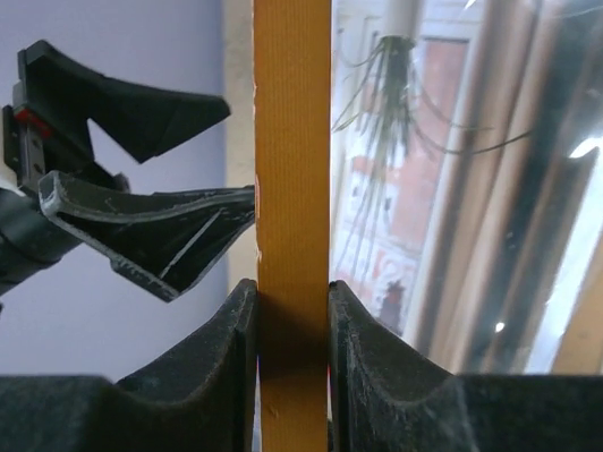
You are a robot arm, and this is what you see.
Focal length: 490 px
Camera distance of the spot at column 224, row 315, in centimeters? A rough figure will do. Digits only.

11

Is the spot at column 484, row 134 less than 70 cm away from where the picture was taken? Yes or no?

Yes

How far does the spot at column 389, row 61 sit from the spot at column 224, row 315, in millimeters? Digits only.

375

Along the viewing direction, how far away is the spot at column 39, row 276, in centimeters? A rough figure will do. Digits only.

58

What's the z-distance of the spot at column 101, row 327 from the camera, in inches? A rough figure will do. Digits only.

25

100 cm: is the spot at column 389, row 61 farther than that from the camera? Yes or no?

No

